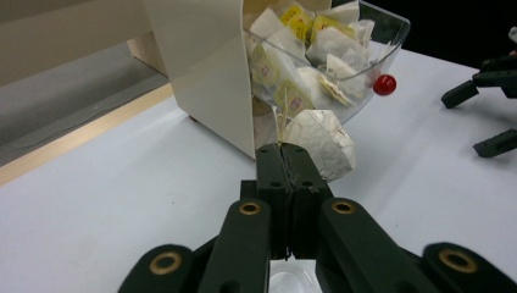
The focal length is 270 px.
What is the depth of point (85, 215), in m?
0.283
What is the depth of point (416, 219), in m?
0.258
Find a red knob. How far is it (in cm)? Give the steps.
Position in the image: (384, 84)
Edges: (373, 85), (396, 85)
Span in the image = 396 − 373 = 23 px
Physical span ≈ 1.7 cm
Distance from the camera = focal length × physical span ÷ span in the image = 270 × 1.7 ÷ 23 = 20.0 cm
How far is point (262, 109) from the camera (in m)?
0.257
